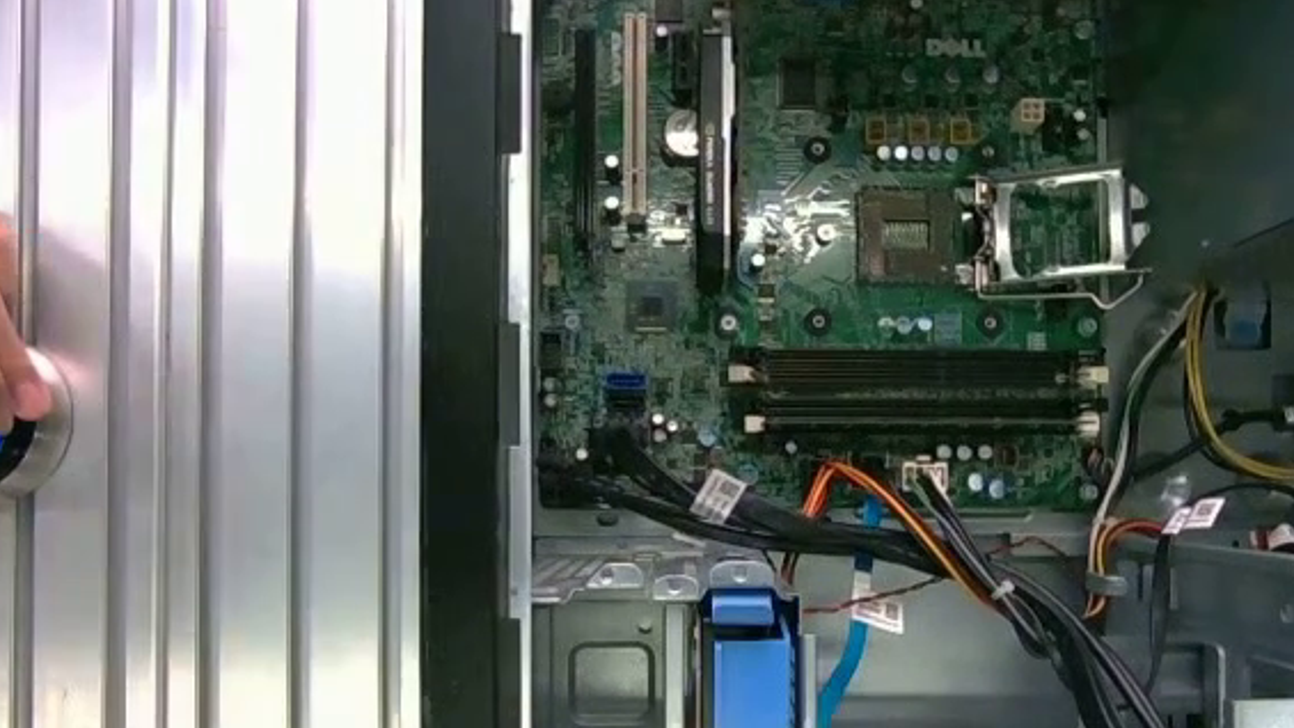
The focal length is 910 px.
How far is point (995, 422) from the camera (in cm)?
38.5
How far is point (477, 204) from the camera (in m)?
0.230
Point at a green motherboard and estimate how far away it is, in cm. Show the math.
Pixel: (795, 326)
Edge pixels: (813, 466), (825, 1)
Apparent span = sqrt((825 - 813)^2 + (466 - 1)^2) = 465 px
True span: about 20.3 cm
Distance = focal length * true span / apparent span = 910 * 20.3 / 465 = 39.7 cm
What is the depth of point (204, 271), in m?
0.403
